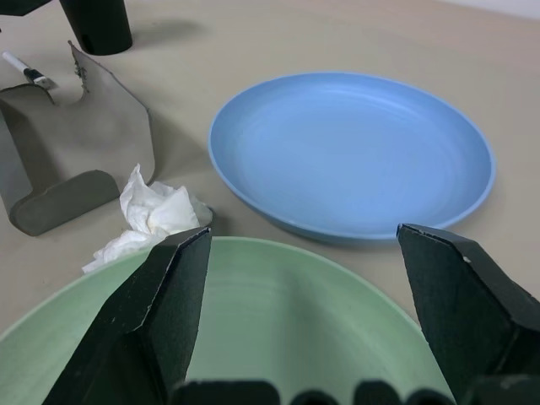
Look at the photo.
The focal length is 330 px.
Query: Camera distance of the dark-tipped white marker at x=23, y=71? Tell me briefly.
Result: Somewhere near 338 millimetres.
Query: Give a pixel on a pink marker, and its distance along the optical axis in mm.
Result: I can't see the pink marker here.
